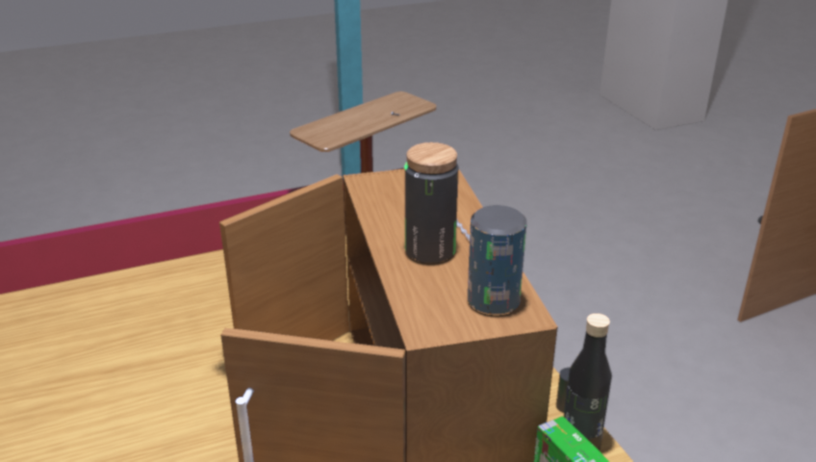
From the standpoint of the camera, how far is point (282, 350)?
3.278ft

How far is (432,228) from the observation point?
1.099m

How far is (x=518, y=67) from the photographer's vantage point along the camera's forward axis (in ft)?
15.532

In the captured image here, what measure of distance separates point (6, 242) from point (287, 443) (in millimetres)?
814

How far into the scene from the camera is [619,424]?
2.344 metres

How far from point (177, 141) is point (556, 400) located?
295.1cm

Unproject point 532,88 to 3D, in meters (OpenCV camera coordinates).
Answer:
(0.655, -0.751, 4.476)

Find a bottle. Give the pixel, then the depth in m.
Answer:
[590,383], 1.181 m

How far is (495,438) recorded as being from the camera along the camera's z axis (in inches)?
42.73

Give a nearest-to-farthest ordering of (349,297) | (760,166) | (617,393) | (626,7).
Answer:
1. (349,297)
2. (617,393)
3. (760,166)
4. (626,7)

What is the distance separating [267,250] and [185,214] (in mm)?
442

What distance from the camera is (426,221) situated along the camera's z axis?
3.592 ft

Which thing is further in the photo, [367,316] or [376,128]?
[376,128]

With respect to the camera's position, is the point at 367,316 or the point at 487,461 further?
the point at 367,316

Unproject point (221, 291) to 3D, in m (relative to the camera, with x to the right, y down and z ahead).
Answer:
(-0.354, 0.114, 1.618)

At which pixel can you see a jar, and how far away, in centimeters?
(431, 202), 107.9 centimeters

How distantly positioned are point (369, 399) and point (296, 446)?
13.4 centimetres

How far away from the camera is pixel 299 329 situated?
1416 mm

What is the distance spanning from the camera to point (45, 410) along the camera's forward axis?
4.393ft
